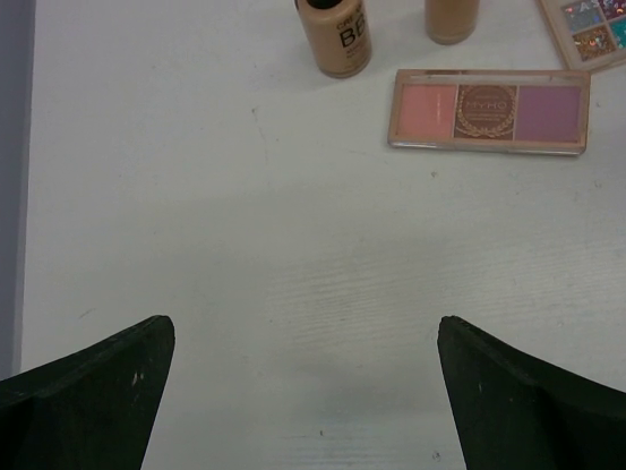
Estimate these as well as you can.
If a laser pointer held at the tan bottle located at x=336, y=35 put its dot on the pink-and-lilac palette located at x=488, y=112, in which direction across the image was it shining, left or right?

right

Which way, left or right in the image, would the tan bottle located at x=336, y=35 be shoved if the pink-and-lilac palette located at x=488, y=112 were pushed straight into it?

left

